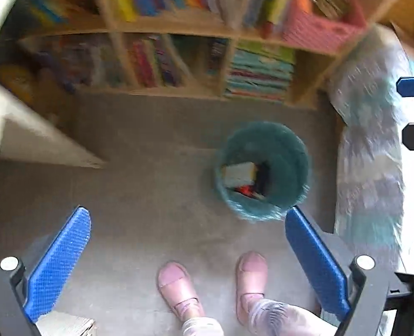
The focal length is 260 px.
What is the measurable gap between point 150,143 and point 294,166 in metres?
0.465

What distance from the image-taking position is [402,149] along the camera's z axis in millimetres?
461

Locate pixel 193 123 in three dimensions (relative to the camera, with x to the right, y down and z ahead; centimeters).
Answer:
(-4.6, -14.8, 86.6)

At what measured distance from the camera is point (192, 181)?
2.741 ft

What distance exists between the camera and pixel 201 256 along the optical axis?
799 mm

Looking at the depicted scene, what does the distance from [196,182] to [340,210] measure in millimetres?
464

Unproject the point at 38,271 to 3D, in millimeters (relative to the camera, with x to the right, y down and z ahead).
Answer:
(-52, 34, 65)

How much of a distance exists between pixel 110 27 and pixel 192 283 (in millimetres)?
768

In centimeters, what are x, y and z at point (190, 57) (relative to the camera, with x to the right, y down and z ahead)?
(-5.2, -36.5, 80.6)

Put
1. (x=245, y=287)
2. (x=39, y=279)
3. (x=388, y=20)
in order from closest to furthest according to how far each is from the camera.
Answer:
(x=39, y=279)
(x=388, y=20)
(x=245, y=287)

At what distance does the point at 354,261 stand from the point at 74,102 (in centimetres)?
91.8

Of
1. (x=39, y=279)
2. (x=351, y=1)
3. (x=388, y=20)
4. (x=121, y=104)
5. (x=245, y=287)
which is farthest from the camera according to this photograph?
(x=121, y=104)

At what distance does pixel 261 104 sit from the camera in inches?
35.49

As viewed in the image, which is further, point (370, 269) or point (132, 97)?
point (132, 97)

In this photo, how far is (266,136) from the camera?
66.3 cm

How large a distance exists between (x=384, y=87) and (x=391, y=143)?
0.456 feet

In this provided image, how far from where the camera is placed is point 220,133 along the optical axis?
0.870 m

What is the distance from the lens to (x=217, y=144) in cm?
86.3

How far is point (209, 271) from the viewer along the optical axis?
79.3 cm

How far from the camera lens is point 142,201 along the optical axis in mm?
809

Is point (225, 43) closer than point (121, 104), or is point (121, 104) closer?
point (225, 43)

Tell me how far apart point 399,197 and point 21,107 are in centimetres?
75.3

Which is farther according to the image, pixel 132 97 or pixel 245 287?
pixel 132 97
